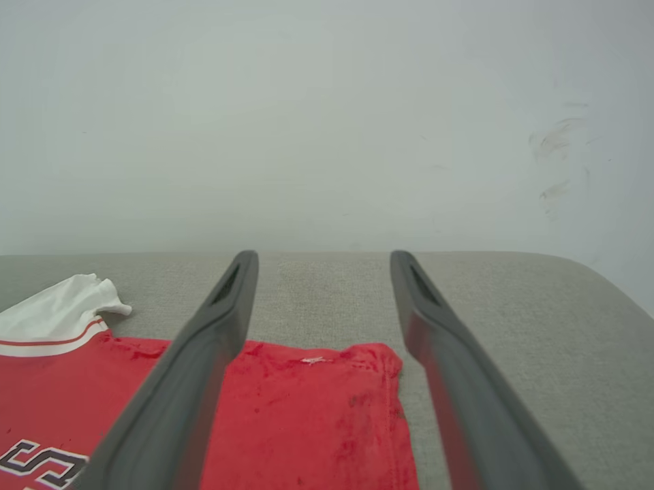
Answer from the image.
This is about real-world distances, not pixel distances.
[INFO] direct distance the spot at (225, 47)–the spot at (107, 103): 25 cm.
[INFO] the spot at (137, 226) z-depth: 70 cm.
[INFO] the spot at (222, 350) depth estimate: 8 cm.
